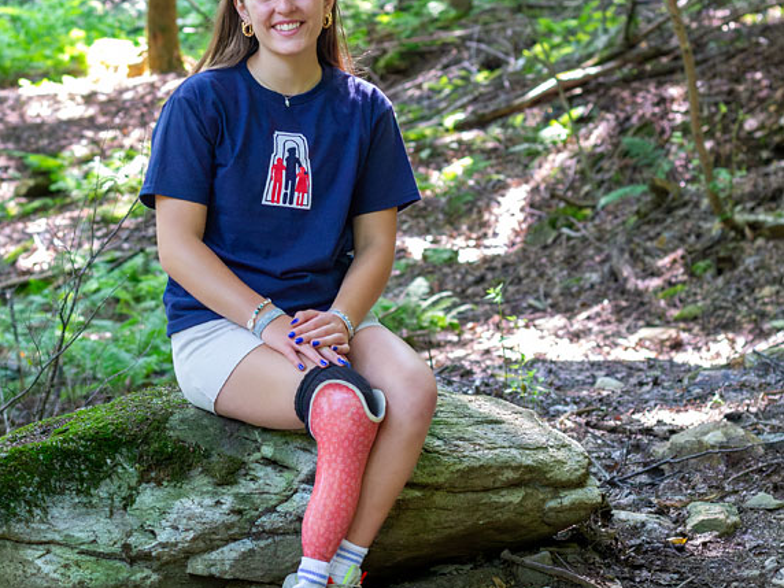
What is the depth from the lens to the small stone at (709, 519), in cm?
357.0
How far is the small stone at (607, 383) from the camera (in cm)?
518.0
